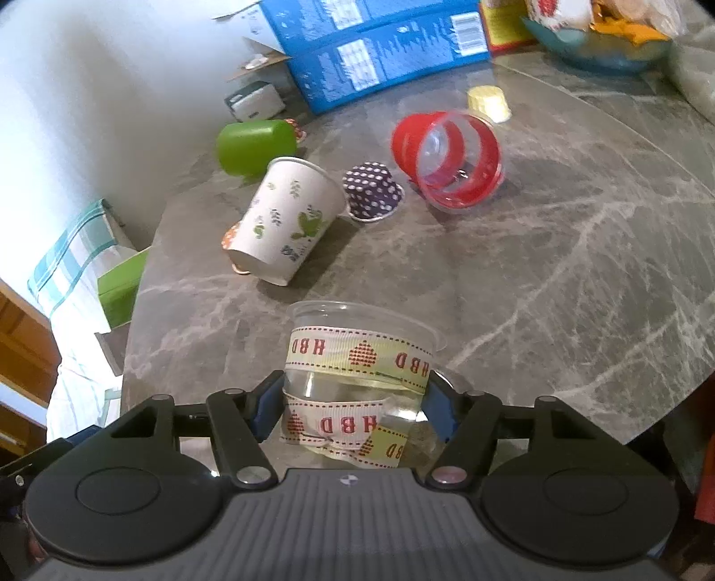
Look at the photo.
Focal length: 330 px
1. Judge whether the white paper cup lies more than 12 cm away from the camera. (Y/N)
Y.
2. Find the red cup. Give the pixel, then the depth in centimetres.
(451, 159), 24.9 cm
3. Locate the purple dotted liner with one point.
(373, 190)
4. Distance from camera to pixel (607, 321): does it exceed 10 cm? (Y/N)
Y.
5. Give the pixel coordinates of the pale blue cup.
I don't see the pale blue cup anywhere in the frame.
